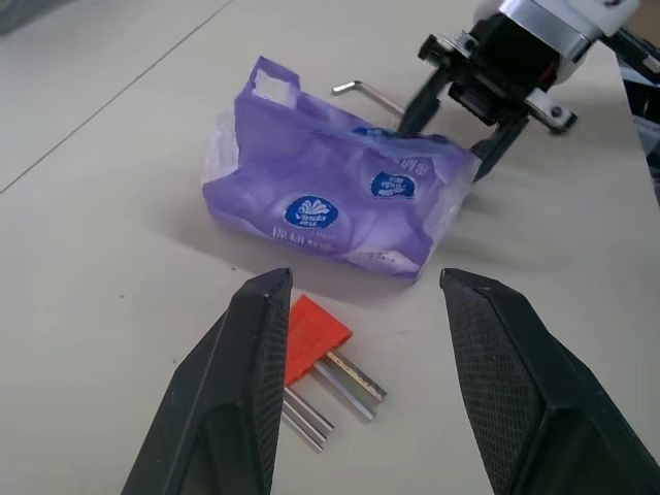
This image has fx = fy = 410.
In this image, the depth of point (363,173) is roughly 8.0in.
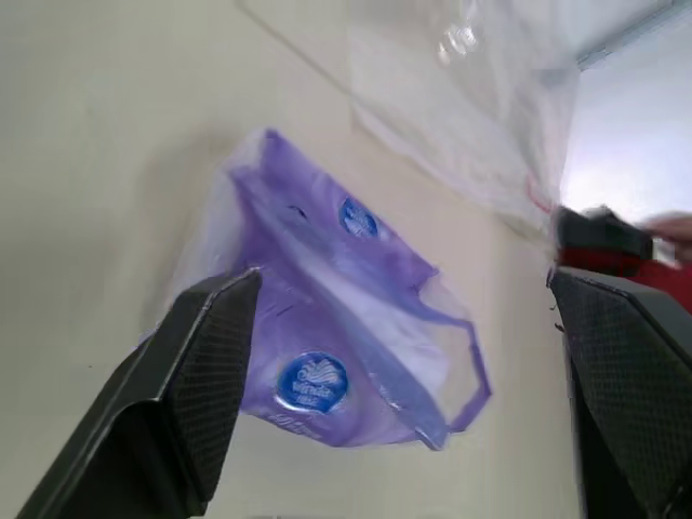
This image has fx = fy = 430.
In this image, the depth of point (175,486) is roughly 2.5in.
